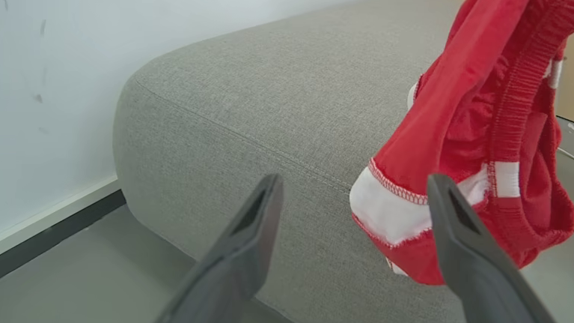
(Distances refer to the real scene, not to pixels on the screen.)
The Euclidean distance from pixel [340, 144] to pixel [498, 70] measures 21.0 cm.
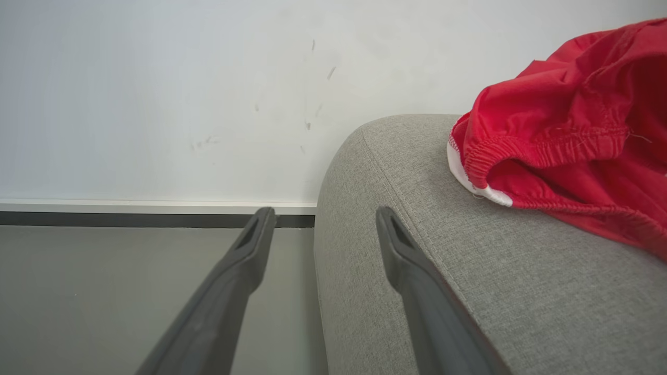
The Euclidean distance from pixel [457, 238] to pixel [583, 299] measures 6.4 cm.
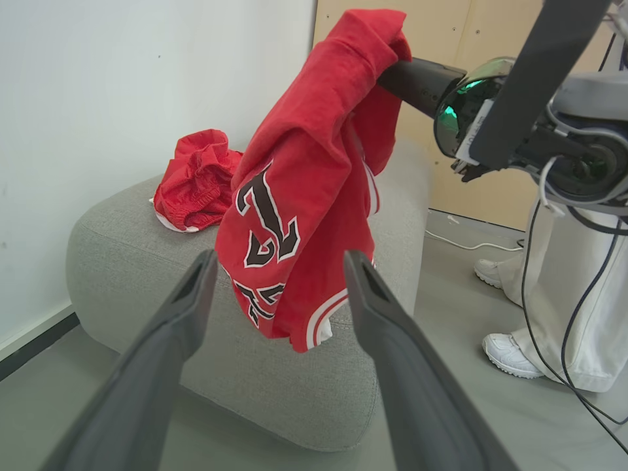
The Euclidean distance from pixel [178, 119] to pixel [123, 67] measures 19.5 cm.
